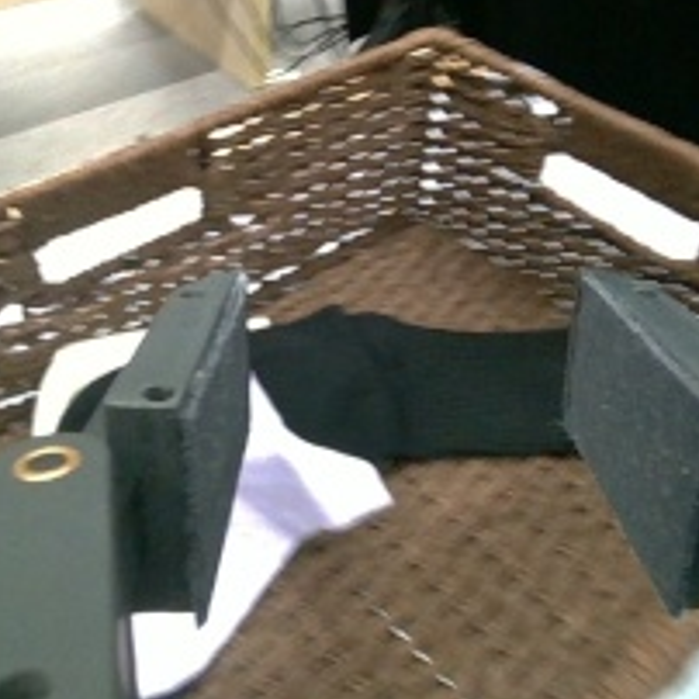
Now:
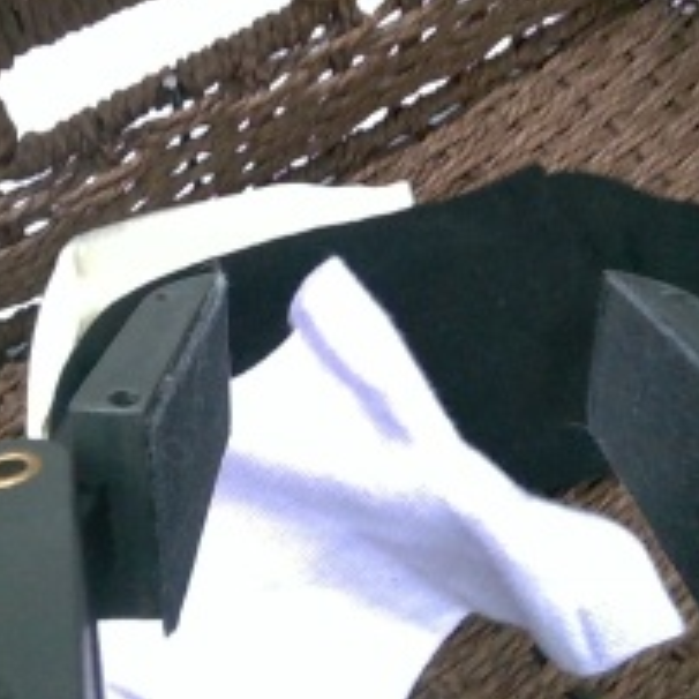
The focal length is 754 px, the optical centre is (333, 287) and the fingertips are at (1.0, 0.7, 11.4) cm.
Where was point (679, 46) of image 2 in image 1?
[438, 247]
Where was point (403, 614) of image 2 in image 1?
[259, 547]
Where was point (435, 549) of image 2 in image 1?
[273, 495]
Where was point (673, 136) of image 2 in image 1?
[430, 296]
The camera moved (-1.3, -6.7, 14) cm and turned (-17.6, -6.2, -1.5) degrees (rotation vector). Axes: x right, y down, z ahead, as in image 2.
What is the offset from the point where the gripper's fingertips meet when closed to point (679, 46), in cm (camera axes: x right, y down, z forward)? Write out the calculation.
Same point in image 1: (438, 247)
Lens distortion: small
Corrected for the turn = (438, 247) rotated by (17.6, 6.2, 1.5) degrees = (538, 3)
Parallax in x = 538 - 679 = -141 px
Pixels from centre = 538 - 333 = 205 px
Depth = (focal length * move right - pixels from centre * move ahead) / parallax = (754 * (-1.3) - 205 * 14) / (-141) = (-980.2 - 2870) / (-141) = -3850.2 / (-141) = 27.3 cm
Right of the camera ~ 12.7 cm
Down from the camera ~ -8.8 cm
Offset = (right, down, depth) - fingertips = (12.7, -8.8, 27.3) - (1.0, 0.7, 11.4) = (11.7, -9.5, 15.9) cm
Between the fingers? no
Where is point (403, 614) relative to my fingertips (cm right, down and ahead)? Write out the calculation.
Same point in image 1: (259, 547)
Lens distortion: small
Corrected for the turn = (259, 547) rotated by (17.6, 6.2, 1.5) degrees = (340, 304)
Parallax in y = 304 - 614 = -310 px
Pixels from centre = 304 - 287 = 17 px
Depth = (focal length * move down - pixels from centre * move ahead) / parallax = (754 * (-6.7) - 17 * 14) / (-310) = (-5051.8 - 238) / (-310) = -5289.8 / (-310) = 17.1 cm
Right of the camera = (x - centre x) * depth / focal length = (403 - 333) * 17.1 / 754 = 1.6 cm
Down from the camera = (y - centre y) * depth / focal length = (614 - 287) * 17.1 / 754 = 7.4 cm
Offset = (right, down, depth) - fingertips = (1.6, 7.4, 17.1) - (1.0, 0.7, 11.4) = (0.6, 6.7, 5.7) cm
Between the fingers? no
